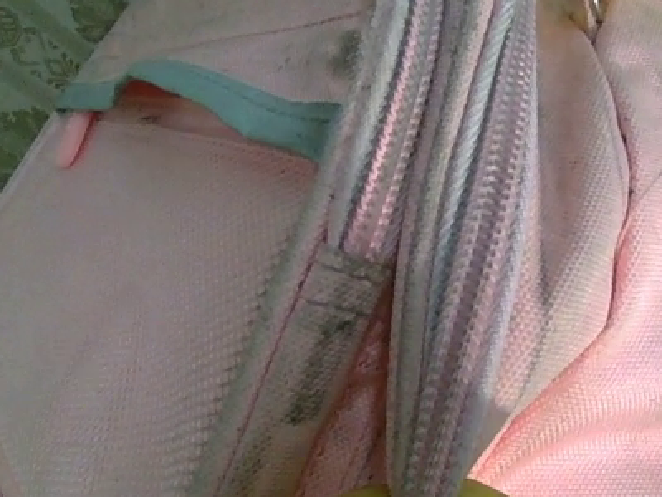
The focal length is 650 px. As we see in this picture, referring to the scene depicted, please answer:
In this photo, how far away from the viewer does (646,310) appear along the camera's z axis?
0.102 meters

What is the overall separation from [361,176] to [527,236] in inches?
0.93

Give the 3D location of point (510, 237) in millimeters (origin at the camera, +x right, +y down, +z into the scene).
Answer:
(23, -1, 81)

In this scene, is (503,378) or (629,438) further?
(629,438)

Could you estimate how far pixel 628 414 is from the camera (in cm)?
10.3

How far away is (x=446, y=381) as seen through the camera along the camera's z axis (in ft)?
0.256

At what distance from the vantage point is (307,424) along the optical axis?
9.3 centimetres

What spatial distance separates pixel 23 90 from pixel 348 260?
493 mm

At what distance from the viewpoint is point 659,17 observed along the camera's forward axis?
0.123 meters

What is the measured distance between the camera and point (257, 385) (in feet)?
0.303

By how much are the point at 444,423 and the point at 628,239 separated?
0.049m

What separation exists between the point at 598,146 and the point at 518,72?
2.4 cm

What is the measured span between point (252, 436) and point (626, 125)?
0.081 meters

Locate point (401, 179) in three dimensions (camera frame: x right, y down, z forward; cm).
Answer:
(1.0, -0.9, 8.7)

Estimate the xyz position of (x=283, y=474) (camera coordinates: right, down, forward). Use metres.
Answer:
(-0.007, 0.033, 0.095)

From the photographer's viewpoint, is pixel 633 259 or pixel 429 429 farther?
pixel 633 259

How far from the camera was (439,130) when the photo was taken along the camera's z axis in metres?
0.085

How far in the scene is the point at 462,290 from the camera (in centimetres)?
8.1

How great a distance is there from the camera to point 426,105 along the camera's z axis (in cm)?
8.9
